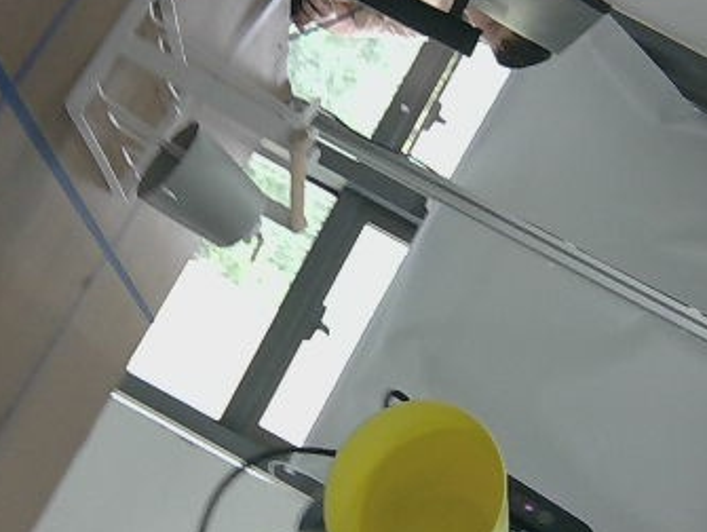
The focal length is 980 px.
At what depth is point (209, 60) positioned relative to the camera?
40.34 inches

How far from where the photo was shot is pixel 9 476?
3.675 feet

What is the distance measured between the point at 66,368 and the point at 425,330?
1.774m

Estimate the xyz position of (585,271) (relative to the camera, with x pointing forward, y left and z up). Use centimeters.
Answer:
(148.4, -35.1, -0.8)

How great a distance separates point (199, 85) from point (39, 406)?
1.645ft

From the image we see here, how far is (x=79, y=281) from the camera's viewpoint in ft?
3.267

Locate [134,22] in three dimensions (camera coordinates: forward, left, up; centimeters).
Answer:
(75.5, 16.9, 18.8)

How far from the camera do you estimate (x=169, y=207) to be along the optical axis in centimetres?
75.7

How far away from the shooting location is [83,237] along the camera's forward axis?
94.0 centimetres

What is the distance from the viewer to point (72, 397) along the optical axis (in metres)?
1.212

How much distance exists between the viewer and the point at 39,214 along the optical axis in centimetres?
80.4

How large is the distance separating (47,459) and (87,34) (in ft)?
2.259

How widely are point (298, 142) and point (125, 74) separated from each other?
18.6cm

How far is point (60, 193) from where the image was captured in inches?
32.51

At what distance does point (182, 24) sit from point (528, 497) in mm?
523

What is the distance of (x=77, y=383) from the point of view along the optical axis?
1.199 m

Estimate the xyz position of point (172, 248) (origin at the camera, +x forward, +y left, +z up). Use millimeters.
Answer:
(1298, 240, 24)
